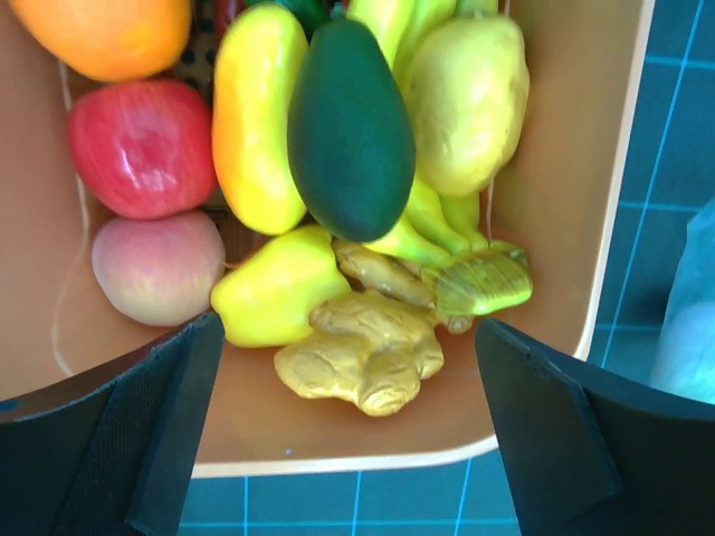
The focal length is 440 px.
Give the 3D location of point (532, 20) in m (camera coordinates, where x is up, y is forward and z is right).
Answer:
(0.127, 0.221, 0.089)

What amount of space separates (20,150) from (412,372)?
221mm

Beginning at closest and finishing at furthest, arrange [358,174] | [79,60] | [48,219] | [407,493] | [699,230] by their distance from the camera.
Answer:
1. [358,174]
2. [79,60]
3. [48,219]
4. [699,230]
5. [407,493]

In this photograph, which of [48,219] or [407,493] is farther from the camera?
[407,493]

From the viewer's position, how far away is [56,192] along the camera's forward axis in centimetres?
24.0

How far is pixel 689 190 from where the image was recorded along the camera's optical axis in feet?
1.165

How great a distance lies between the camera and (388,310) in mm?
237

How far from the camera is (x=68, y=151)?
25.1 cm

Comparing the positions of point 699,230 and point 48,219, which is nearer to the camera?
point 48,219

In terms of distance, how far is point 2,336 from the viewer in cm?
19.3

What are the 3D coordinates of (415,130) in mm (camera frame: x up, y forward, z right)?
(71, 221, 28)

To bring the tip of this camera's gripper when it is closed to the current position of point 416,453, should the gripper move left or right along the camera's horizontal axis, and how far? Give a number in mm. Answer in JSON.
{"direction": "right", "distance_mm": 29}

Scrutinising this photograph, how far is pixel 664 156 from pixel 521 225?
7.79 inches

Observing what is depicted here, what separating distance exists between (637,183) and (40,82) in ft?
1.348

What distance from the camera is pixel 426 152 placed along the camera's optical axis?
0.730ft

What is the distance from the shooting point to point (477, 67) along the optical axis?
0.200 meters

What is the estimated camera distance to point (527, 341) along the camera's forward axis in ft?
0.372

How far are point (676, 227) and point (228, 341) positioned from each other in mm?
368

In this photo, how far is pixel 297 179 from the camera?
200mm

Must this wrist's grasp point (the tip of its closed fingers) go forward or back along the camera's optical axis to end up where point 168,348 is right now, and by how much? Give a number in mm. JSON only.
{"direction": "back", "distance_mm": 42}

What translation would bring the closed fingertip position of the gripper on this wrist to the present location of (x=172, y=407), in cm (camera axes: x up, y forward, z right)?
(-1.5, -4.2, -4.2)

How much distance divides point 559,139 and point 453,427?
0.475ft

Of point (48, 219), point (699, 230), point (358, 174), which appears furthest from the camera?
point (699, 230)

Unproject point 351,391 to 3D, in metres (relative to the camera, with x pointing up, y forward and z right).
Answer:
(-0.058, 0.210, -0.003)

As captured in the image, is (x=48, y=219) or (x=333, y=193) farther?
(x=48, y=219)

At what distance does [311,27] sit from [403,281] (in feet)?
0.467

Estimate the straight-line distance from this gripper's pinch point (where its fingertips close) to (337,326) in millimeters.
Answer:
81
